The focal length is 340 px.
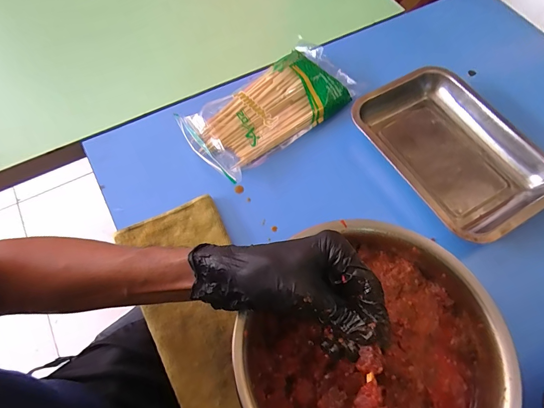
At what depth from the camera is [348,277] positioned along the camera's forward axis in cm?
25.6

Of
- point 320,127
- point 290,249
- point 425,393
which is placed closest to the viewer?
point 290,249

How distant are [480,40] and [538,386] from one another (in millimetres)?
581

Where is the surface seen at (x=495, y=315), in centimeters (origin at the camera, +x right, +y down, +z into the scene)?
(19.8, 9.9, 30.3)

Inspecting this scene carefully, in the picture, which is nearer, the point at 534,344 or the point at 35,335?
the point at 534,344

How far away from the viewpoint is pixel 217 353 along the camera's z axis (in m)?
0.361

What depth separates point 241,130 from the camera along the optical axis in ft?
1.644

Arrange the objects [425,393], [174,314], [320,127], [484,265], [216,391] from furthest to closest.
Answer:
[320,127] → [484,265] → [174,314] → [216,391] → [425,393]

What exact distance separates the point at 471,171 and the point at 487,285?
0.169 meters

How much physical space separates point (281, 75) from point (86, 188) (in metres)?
1.187

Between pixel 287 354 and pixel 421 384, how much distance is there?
12.3 cm

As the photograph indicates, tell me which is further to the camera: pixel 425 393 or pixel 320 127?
pixel 320 127

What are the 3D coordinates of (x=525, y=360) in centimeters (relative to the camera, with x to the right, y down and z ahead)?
(27.9, 17.4, 37.6)

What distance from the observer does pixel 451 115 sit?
1.765 ft

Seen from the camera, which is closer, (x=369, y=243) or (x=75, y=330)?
(x=369, y=243)

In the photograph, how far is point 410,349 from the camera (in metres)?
0.314

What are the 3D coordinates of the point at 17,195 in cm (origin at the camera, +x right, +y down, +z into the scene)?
(-103.0, -3.3, 132.3)

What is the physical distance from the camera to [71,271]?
291 mm

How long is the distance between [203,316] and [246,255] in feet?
0.530

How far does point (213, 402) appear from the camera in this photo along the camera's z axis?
0.341 meters

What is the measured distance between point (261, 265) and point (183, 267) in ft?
0.230

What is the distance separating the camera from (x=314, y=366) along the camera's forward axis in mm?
323

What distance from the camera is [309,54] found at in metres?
0.564
